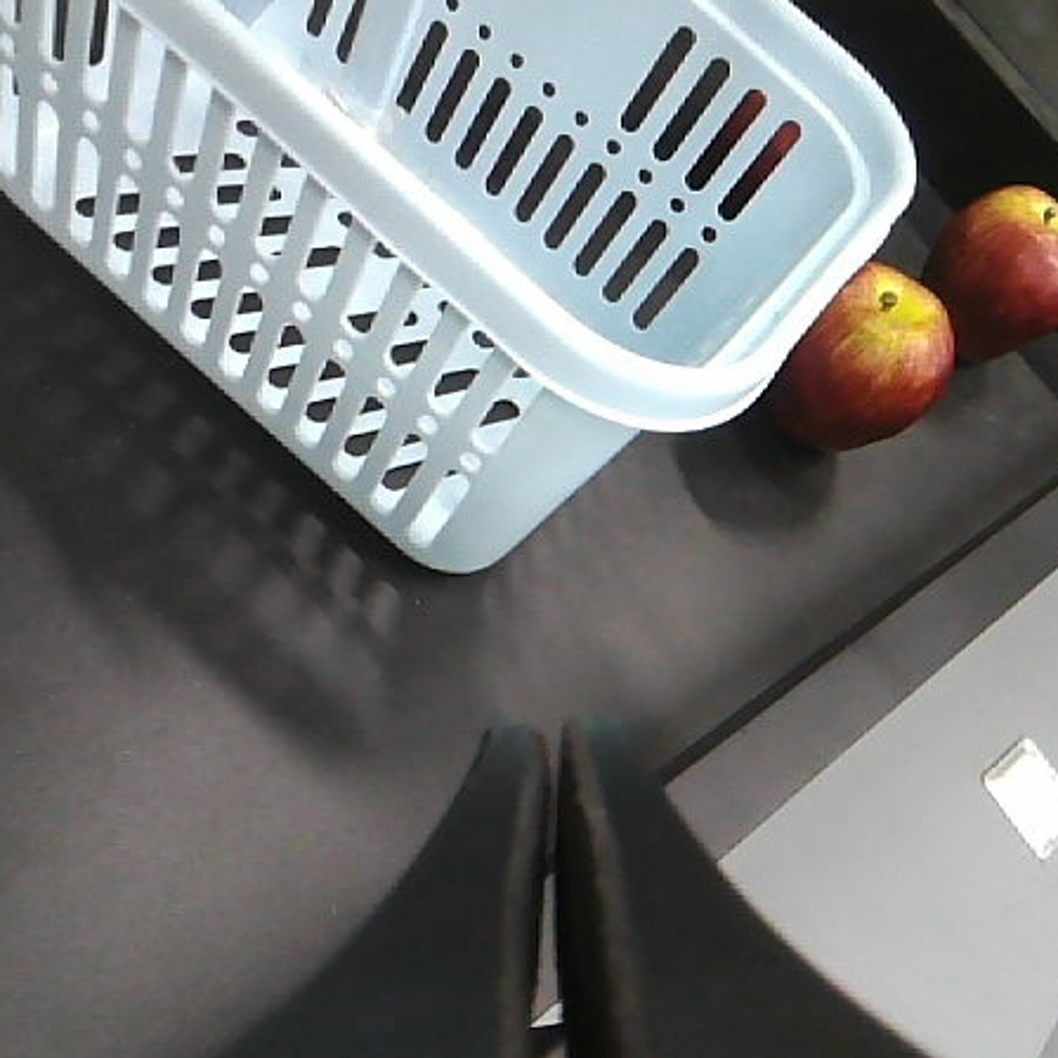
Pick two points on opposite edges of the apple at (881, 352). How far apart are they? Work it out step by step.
Real size ≈ 7.7 cm
Opposite edges: (808, 444), (929, 293)
Size in pixels = √((929 − 808)² + (444 − 293)²) = 193 px
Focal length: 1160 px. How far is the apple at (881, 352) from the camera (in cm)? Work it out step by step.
Distance = focal length × real size ÷ size in pixels = 1160 × 7.7 ÷ 193 = 46.3 cm
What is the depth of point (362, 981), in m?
0.072
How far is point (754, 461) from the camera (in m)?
0.496
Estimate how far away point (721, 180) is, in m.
0.420
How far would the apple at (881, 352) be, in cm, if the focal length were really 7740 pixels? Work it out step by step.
Distance = focal length × real size ÷ size in pixels = 7740 × 7.7 ÷ 193 = 308.8 cm
